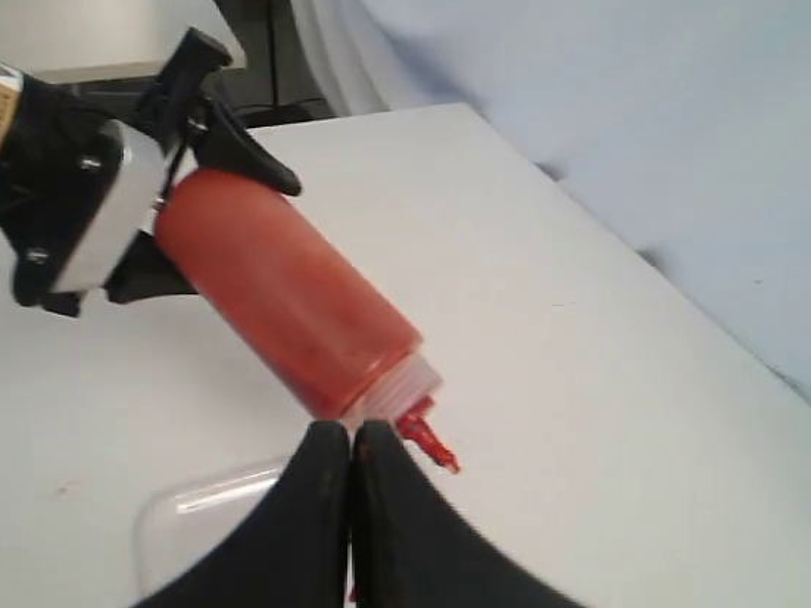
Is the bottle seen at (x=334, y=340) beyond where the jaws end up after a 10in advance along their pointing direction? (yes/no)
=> No
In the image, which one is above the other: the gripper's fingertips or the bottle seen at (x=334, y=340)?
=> The bottle seen at (x=334, y=340)
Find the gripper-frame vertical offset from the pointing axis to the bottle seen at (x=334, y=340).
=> Down: 1.8in
